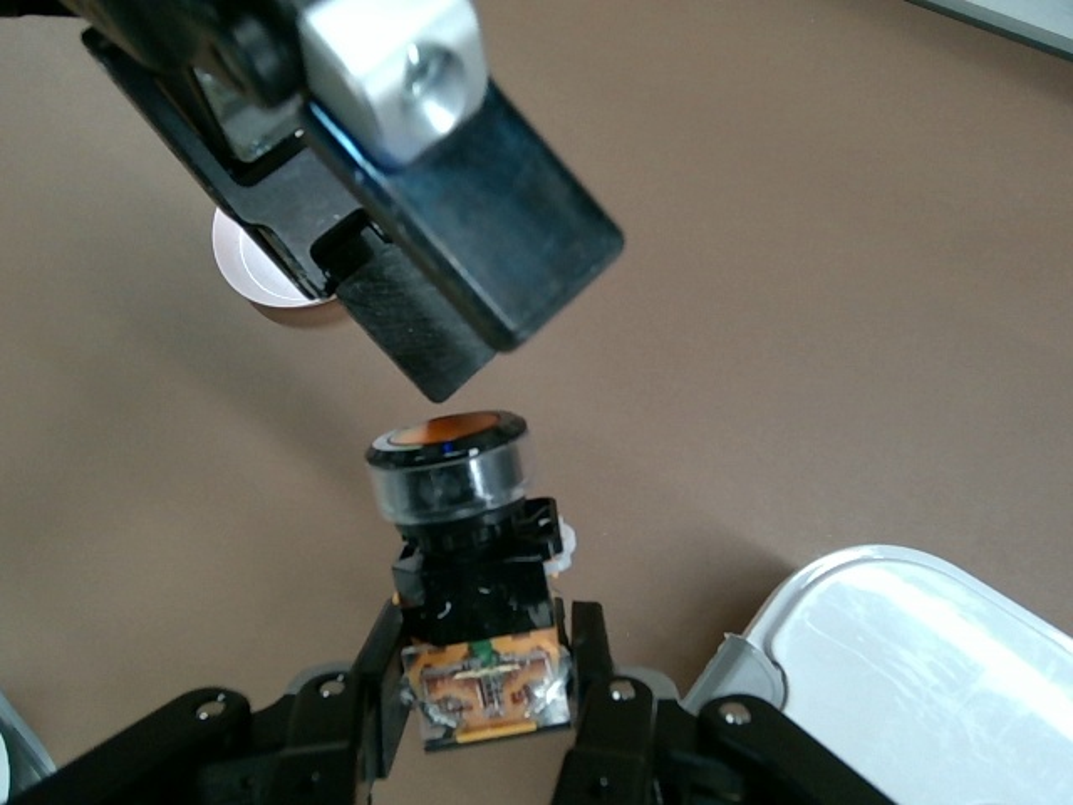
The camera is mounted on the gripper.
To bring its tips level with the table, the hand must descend 32.8 cm.
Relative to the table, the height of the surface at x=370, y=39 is 42.7 cm.
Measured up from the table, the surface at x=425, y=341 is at 32.4 cm.
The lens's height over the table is 49.7 cm.
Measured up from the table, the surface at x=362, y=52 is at 42.7 cm.
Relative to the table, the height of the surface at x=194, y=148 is 38.2 cm.
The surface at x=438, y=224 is 40.3 cm above the table.
